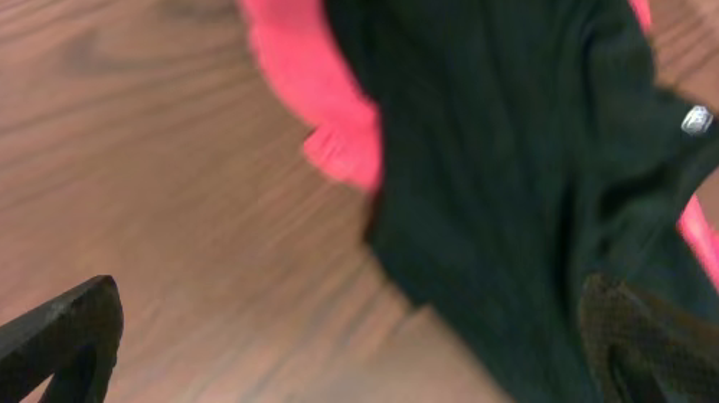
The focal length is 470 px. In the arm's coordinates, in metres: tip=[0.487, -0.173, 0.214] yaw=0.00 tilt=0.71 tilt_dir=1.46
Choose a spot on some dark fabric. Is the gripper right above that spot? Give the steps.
Dark fabric: pixel (546, 166)
Where the gripper would land: (314, 287)
Offset right in the picture ≈ 0.164 m
Offset up in the picture ≈ 0.084 m
Picture right, in the arm's axes = (cos(yaw), sin(yaw)) = (cos(0.00), sin(0.00)) = (1.000, 0.000)
Picture up, in the arm's axes = (-sin(yaw), cos(yaw)) = (0.000, 1.000)
Move = offset right × picture right + offset up × picture up = 0.164 × (1.000, 0.000) + 0.084 × (0.000, 1.000) = (0.164, 0.084) m
New position = tip + move = (0.487, -0.173) + (0.164, 0.084) = (0.651, -0.089) m
Distance to move = √(0.164² + 0.084²) = 0.184 m
Lined up (within 0.02 m)? 0.184 ≥ 0.02, so no
